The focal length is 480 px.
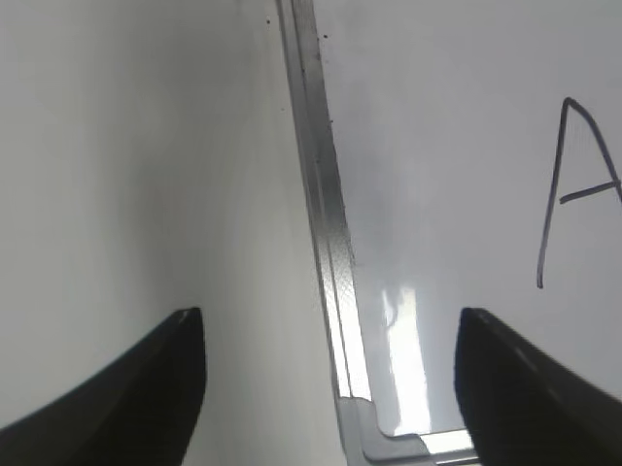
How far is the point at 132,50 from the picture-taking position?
0.868 ft

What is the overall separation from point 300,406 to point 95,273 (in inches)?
5.28

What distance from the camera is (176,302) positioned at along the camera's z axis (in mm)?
264

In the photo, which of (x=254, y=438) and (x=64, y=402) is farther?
(x=254, y=438)

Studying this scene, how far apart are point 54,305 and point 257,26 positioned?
18.9cm

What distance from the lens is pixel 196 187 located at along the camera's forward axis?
10.38 inches

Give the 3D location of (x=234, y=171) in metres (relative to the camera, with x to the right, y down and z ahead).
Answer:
(-0.042, -0.025, 0.264)

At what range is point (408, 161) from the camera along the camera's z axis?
0.26 meters

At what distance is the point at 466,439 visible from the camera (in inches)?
10.16

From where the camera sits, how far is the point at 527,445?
8.2 centimetres

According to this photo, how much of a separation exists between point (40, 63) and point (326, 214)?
17.7cm

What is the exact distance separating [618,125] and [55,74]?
0.31 m

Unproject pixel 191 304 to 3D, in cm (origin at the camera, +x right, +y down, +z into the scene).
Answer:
(-6.6, 4.8, 26.4)

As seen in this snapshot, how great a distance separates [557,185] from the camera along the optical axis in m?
0.26

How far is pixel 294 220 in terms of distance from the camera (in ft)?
0.86

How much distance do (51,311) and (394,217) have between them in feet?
0.64

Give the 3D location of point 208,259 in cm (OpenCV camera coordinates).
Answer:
(-5.7, 2.4, 26.4)

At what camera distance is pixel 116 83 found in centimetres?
26.5

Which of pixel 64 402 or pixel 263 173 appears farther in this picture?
pixel 263 173

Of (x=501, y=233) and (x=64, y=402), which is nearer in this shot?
(x=64, y=402)

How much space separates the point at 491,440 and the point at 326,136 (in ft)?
0.62
